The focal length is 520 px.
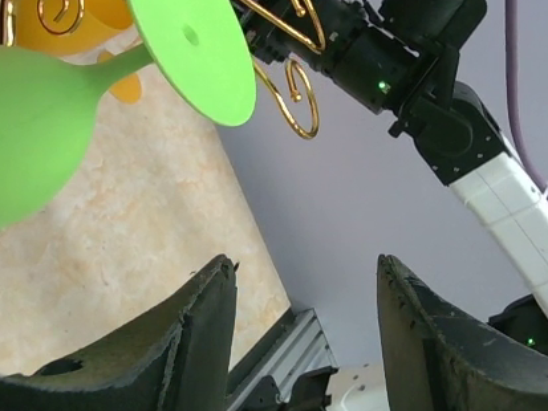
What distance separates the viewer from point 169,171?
2.374 feet

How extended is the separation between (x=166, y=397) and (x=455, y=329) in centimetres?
5.0

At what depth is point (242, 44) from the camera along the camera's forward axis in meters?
0.217

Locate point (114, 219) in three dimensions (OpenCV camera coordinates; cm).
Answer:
(-18.2, 1.6, 60.7)

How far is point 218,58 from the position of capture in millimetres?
192

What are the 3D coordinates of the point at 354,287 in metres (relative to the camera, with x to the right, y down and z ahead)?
(0.142, 0.142, 0.901)

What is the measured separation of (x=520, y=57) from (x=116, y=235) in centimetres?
59.5

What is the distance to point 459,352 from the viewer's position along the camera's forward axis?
7.9 cm

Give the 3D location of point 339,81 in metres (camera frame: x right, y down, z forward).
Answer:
(0.053, -0.100, 0.416)

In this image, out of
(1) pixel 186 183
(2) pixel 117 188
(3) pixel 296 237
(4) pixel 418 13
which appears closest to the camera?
(4) pixel 418 13

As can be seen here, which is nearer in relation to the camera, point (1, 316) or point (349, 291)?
point (1, 316)

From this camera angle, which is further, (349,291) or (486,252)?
(349,291)

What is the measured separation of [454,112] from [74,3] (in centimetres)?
27.2

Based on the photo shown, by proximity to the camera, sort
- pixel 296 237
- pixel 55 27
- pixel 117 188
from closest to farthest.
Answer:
1. pixel 55 27
2. pixel 117 188
3. pixel 296 237

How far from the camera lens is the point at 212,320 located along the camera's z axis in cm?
11.3

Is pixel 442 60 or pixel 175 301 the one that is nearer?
pixel 175 301

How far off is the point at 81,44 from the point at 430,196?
0.560 m

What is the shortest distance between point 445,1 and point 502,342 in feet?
1.105

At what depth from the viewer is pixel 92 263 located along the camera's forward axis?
557mm

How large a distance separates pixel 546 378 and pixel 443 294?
2.698 ft

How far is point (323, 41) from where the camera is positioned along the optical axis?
399 millimetres

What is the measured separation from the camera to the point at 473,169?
1.323 feet

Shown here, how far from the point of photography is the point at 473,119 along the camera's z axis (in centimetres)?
39.1
